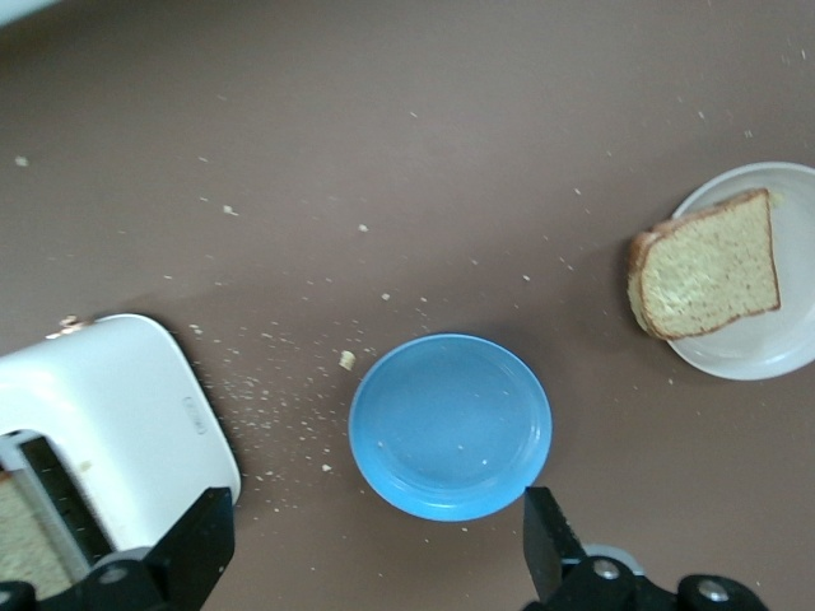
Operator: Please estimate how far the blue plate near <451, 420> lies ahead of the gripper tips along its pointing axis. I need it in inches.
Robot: I'd say 13.0 in.
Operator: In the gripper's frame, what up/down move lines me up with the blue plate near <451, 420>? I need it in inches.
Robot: Move the gripper 3.1 in down.
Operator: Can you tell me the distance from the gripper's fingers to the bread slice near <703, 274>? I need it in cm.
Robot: Approximately 38.7 cm.
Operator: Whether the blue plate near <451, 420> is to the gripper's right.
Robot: Yes
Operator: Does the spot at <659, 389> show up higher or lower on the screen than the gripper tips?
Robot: In the picture, the spot at <659, 389> appears higher than the gripper tips.
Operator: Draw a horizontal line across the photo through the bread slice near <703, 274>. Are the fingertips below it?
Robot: Yes.
